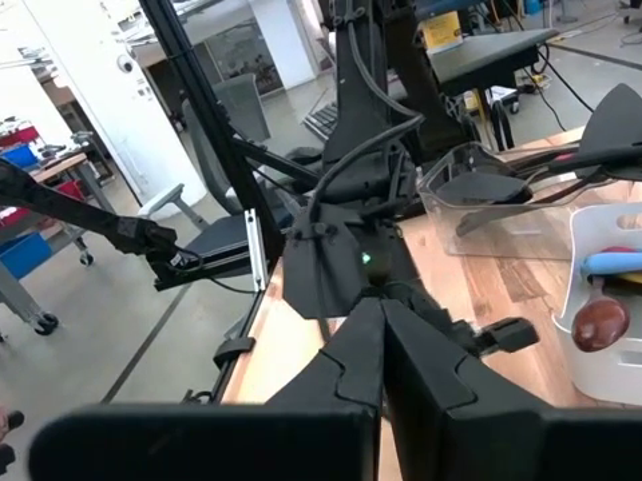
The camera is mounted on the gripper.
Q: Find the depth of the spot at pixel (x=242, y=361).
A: 23.4 inches
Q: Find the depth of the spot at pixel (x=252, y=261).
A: 30.7 inches
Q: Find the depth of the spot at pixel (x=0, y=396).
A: 110.8 inches
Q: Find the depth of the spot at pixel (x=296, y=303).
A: 11.9 inches
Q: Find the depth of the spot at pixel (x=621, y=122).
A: 19.1 inches
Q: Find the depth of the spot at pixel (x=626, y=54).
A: 150.9 inches
